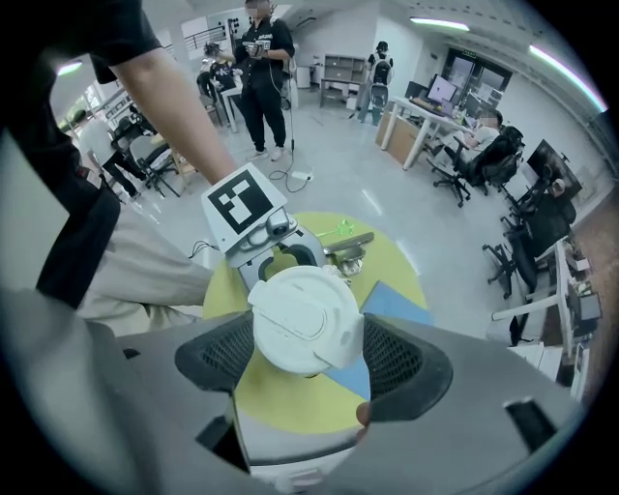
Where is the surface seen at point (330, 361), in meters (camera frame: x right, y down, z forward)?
(0.016, 0.087, 0.090)

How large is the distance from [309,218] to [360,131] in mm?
2638

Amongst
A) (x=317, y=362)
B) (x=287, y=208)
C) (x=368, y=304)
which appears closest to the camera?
(x=317, y=362)

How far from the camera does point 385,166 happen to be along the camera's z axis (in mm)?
1567

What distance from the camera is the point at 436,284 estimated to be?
0.926 metres

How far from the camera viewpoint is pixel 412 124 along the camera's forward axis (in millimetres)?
1234

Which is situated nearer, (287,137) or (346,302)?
(346,302)

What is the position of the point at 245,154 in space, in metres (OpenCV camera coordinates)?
(-0.836, -1.175, 1.680)

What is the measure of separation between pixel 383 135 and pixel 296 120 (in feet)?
5.229

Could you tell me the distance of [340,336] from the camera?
0.316 feet

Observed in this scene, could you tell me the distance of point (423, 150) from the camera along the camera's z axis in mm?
1874

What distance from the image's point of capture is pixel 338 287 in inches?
4.25

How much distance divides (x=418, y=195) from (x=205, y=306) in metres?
1.925

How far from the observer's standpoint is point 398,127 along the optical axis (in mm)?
1379

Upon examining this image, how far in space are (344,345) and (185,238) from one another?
157.8 cm

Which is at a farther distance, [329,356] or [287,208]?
[287,208]

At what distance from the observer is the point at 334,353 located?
92 mm
